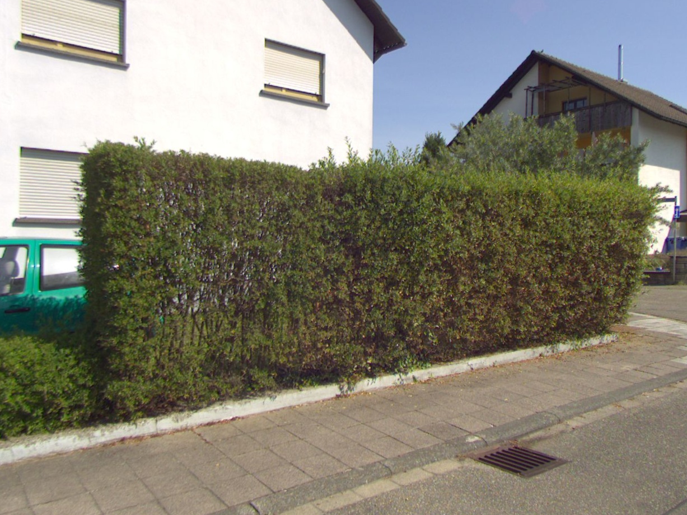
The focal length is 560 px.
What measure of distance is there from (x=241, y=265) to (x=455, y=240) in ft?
7.70

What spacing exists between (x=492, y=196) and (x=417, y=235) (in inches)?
47.5

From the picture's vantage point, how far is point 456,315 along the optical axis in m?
6.51

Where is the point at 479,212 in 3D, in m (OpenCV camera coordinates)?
(1.49, -0.47, 6.17)

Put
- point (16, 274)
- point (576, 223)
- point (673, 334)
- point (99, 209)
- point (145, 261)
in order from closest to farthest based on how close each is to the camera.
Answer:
point (99, 209)
point (145, 261)
point (16, 274)
point (576, 223)
point (673, 334)

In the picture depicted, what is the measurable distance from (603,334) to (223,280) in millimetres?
6122

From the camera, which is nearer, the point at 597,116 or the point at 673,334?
the point at 673,334

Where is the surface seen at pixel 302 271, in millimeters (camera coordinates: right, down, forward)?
(-353, 112, 4747)

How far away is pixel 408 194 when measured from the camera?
17.7ft

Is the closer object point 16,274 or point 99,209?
point 99,209

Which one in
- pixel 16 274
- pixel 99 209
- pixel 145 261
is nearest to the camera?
pixel 99 209

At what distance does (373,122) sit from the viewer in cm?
1407

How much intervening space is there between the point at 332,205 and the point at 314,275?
63 cm

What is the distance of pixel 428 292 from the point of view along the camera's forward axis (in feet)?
19.5

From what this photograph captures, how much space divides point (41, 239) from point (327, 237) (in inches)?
106

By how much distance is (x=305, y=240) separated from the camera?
4.75m

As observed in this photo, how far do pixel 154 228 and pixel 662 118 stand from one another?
1121 inches

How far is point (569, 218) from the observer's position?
716 cm

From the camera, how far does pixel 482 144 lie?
9903 mm

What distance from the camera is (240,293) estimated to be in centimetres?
461

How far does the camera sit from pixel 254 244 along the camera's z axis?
4489 millimetres

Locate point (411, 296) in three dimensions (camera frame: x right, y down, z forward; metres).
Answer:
(0.69, 0.38, 5.78)

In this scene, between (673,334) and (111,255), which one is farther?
(673,334)
